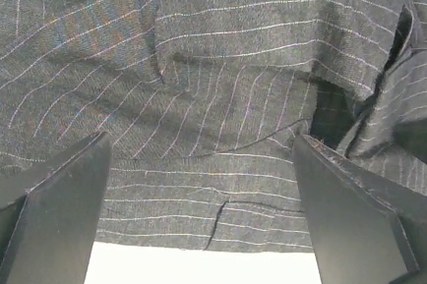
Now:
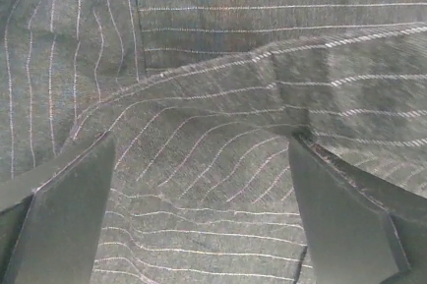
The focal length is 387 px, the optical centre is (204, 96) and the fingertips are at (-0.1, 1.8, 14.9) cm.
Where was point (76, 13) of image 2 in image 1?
out of view
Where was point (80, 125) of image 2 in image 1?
[18, 44]
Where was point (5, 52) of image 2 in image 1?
out of view
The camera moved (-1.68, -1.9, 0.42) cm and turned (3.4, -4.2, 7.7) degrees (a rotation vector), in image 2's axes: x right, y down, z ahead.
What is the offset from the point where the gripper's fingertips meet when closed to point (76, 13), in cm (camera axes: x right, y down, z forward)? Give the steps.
In image 1: out of view, so can't triangulate
Depth by eye ≈ 16.8 cm
Right of the camera = (x - centre x) · depth / focal length = (76 - 204) · 16.8 / 387 = -5.6 cm
Down from the camera = (y - centre y) · depth / focal length = (13 - 96) · 16.8 / 387 = -3.6 cm
Offset = (right, down, depth) - fingertips = (-5.6, -3.6, 16.8) - (-0.1, 1.8, 14.9) = (-5.5, -5.4, 1.9) cm
Would the fingertips close on that exact spot? no
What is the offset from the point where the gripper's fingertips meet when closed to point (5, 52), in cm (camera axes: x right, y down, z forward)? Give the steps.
In image 1: out of view, so can't triangulate
Depth by eye ≈ 18.9 cm
Right of the camera = (x - centre x) · depth / focal length = (5 - 204) · 18.9 / 387 = -9.7 cm
Down from the camera = (y - centre y) · depth / focal length = (52 - 96) · 18.9 / 387 = -2.1 cm
Offset = (right, down, depth) - fingertips = (-9.7, -2.1, 18.9) - (-0.1, 1.8, 14.9) = (-9.6, -3.9, 4.0) cm
Would the fingertips close on that exact spot? no
